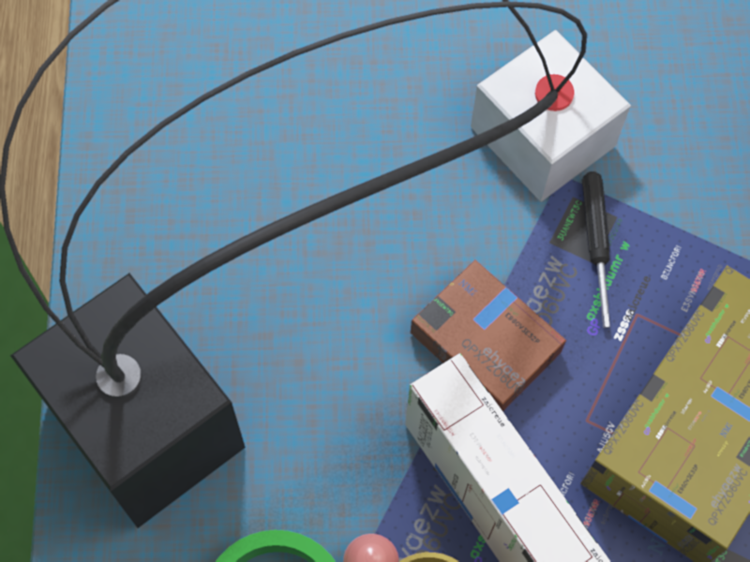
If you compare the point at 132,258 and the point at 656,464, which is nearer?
the point at 656,464

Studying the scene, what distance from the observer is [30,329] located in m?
1.62

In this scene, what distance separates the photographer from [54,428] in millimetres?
938

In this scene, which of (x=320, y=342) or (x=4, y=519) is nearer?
(x=320, y=342)

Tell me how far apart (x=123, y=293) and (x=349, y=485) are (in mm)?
209

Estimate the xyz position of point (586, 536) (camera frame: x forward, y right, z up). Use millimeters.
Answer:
(818, 130, -157)

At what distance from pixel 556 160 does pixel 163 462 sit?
13.78 inches

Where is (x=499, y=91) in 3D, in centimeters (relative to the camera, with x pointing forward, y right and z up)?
(97.0, 9.1, 13.9)

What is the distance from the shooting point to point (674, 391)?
2.893ft

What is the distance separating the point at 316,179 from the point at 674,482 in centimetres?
35.3

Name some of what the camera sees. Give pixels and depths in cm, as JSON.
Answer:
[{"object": "screwdriver", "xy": [597, 233], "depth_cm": 98.1}]

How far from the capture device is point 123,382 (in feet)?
2.72

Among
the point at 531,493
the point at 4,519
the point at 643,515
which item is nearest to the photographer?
the point at 531,493

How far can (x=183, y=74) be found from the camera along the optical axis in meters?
1.05

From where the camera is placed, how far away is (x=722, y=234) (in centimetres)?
100.1

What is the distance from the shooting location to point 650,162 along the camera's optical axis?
1.02 m

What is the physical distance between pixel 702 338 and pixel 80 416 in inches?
16.26

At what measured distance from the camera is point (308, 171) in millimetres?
1017
